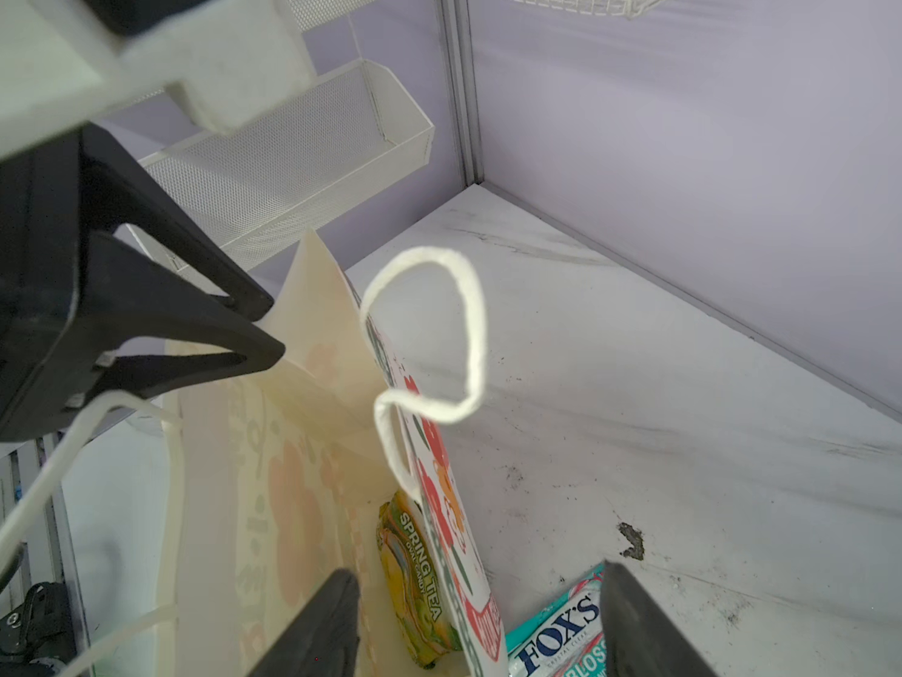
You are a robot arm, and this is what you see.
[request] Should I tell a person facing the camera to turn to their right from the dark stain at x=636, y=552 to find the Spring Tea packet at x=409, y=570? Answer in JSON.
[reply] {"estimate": "yes"}
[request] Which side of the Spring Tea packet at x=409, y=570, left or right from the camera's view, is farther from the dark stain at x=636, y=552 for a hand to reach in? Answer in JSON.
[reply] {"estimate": "left"}
